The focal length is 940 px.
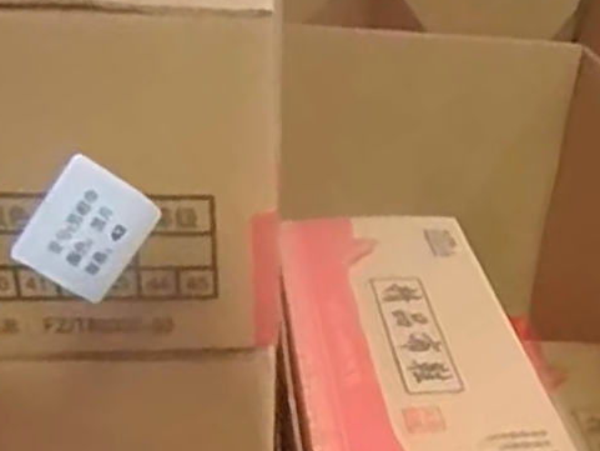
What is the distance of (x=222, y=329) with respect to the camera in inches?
12.21

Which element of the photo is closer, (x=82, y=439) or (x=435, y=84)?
(x=82, y=439)

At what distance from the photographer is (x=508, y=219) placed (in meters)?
0.94

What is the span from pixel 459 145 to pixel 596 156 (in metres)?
0.14

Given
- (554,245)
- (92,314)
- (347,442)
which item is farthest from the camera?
(554,245)

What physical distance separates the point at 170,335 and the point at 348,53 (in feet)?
1.82

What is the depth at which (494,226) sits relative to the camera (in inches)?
37.17

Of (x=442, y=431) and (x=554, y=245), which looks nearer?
(x=442, y=431)

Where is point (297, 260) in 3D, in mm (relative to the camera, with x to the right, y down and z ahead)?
(-1, 23, 609)

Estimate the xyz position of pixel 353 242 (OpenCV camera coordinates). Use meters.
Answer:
(0.037, 0.012, 0.632)

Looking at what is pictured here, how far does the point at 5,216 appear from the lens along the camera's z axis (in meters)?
0.29

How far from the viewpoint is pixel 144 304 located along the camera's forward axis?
0.30 meters

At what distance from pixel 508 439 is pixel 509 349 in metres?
0.08

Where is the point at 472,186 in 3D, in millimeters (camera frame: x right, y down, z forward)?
(170, -38, 922)

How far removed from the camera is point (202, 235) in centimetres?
29.6

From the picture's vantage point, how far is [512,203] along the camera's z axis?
93.3 cm

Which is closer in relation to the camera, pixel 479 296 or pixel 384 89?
pixel 479 296

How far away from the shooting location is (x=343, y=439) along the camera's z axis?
441 mm

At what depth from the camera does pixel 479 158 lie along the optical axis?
906 millimetres

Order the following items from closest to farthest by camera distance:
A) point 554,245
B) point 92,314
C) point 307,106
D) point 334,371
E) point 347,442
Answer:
point 92,314 → point 347,442 → point 334,371 → point 307,106 → point 554,245

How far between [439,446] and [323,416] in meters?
0.06

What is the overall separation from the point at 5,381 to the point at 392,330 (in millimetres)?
264

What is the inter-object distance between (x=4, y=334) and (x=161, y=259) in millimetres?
56
